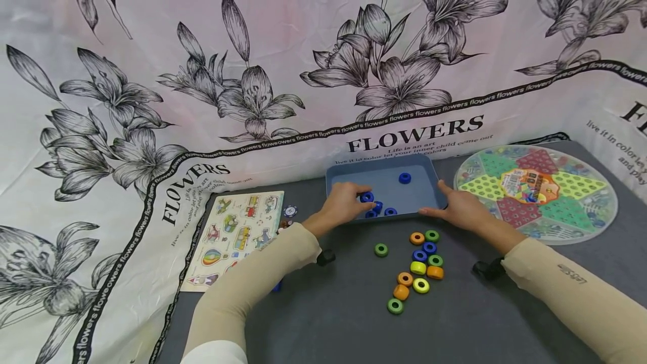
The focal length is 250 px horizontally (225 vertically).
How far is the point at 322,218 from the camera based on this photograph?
0.445m

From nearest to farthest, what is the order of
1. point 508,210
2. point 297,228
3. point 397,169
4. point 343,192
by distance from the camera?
point 297,228 < point 343,192 < point 508,210 < point 397,169

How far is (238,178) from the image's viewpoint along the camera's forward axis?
0.693 metres

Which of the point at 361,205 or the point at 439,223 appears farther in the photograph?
the point at 439,223

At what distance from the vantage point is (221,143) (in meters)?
0.584

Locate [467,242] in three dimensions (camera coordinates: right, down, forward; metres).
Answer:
(0.302, 0.135, 0.498)

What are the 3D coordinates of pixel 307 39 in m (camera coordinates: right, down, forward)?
(-0.019, -0.262, 0.405)

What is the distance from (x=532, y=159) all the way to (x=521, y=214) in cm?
17.3

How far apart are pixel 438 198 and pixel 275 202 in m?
0.419

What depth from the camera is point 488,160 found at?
24.50 inches

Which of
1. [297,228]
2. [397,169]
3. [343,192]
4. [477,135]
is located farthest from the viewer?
[397,169]

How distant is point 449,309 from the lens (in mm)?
438

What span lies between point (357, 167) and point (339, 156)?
0.083 meters

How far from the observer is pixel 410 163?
66.3cm

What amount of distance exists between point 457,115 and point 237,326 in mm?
595

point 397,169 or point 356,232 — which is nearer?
point 356,232

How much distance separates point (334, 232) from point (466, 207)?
0.957 feet

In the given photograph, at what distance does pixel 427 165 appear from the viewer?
2.116ft

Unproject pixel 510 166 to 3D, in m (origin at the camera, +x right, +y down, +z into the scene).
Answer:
(0.472, -0.044, 0.604)

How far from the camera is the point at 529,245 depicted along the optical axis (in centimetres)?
36.7

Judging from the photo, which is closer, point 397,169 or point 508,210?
point 508,210

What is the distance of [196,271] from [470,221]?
62.5 cm

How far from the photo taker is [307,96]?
49.2cm
